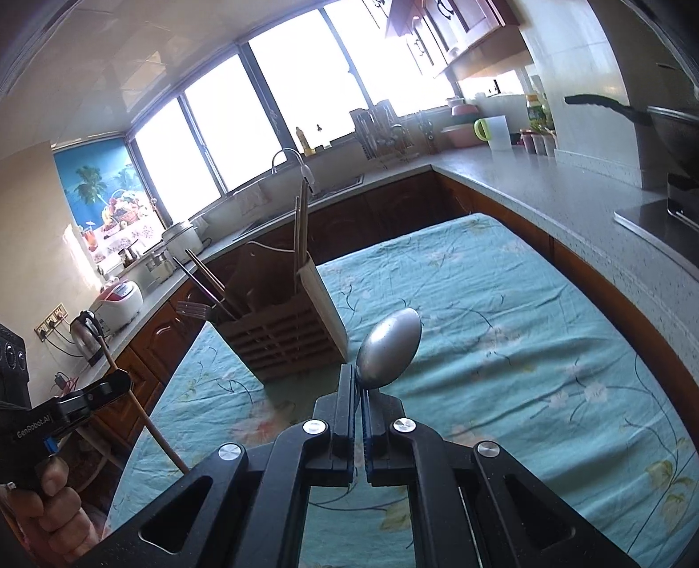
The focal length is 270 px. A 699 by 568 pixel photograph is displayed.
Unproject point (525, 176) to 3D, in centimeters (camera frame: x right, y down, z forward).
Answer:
(45.2, -28.7, 56.6)

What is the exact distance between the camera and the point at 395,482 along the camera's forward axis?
6.3 centimetres

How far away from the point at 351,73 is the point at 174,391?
6.742ft

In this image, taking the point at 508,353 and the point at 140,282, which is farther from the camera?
the point at 140,282

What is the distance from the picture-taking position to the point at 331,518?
17.3 centimetres

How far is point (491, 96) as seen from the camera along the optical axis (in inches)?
44.91

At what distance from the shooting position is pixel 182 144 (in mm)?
1776

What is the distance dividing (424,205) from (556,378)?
3.815ft

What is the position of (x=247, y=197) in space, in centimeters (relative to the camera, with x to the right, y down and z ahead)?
(-72.6, -62.7, 180.6)

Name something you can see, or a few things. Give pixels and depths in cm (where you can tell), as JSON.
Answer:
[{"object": "kettle", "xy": [88, 334]}, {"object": "wooden utensil holder", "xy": [282, 343], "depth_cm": 33.8}, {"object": "metal spoon", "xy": [389, 350], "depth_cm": 9.9}]

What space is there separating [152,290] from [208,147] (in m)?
1.21

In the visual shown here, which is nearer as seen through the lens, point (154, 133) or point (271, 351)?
point (271, 351)

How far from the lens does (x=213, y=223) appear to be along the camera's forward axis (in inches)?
75.53

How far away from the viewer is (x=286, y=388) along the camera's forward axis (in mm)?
351

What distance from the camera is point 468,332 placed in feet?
1.00

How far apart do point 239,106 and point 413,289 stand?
6.816ft

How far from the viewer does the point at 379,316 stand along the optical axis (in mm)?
408

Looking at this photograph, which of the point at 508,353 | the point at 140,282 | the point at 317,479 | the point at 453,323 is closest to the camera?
the point at 317,479
